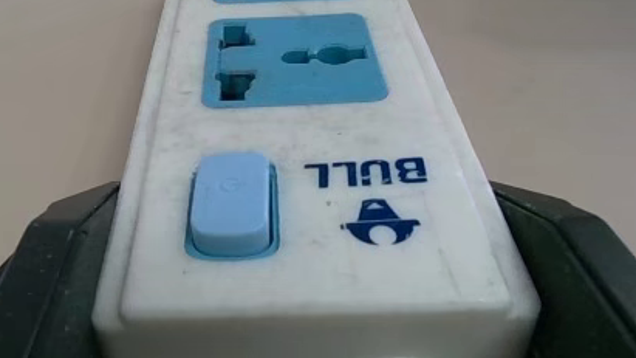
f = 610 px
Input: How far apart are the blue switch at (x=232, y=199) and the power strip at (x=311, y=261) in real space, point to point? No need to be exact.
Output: About 14 mm.
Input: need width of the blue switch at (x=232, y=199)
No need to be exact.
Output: About 11 mm.
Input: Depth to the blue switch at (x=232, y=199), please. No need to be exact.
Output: About 84 mm.
